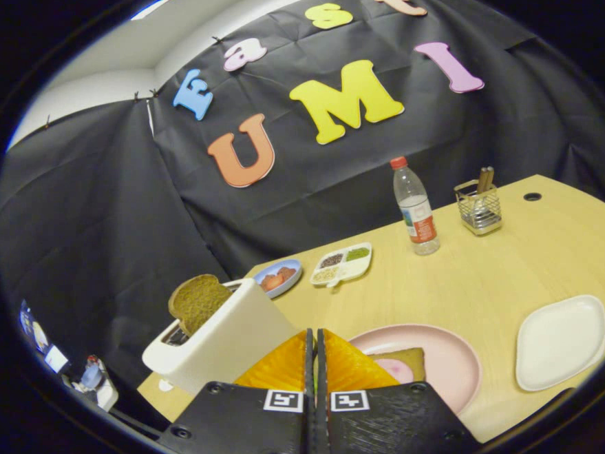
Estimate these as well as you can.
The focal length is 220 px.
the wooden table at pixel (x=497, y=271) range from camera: 10.1 inches
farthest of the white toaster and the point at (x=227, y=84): the point at (x=227, y=84)
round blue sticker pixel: no round blue sticker in this image
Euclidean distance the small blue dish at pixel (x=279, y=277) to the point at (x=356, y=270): 9.8 inches
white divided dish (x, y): (x=342, y=262)
